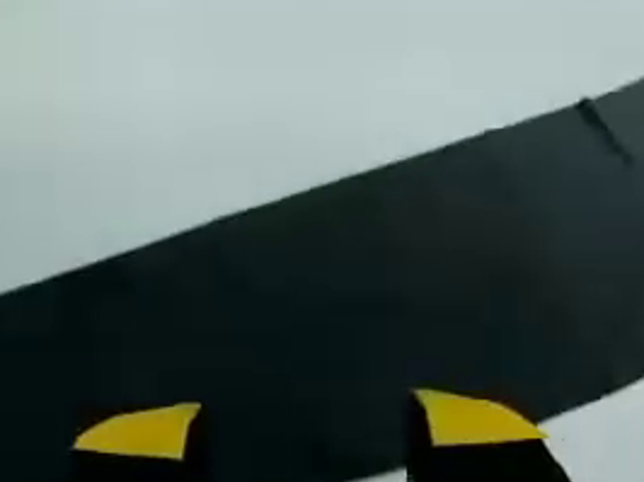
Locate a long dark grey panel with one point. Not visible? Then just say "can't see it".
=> (340, 291)
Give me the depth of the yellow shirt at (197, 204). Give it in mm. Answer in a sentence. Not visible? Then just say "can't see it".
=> can't see it
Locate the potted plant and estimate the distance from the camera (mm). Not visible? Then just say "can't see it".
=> can't see it
